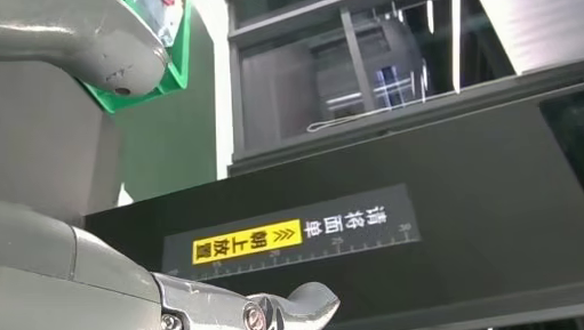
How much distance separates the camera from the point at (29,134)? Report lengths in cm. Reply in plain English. Depth: 36.3 centimetres.
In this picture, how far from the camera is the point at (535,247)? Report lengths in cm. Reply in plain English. The depth is 29.7 centimetres.
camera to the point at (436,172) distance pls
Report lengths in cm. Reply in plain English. Around 33.9 centimetres.
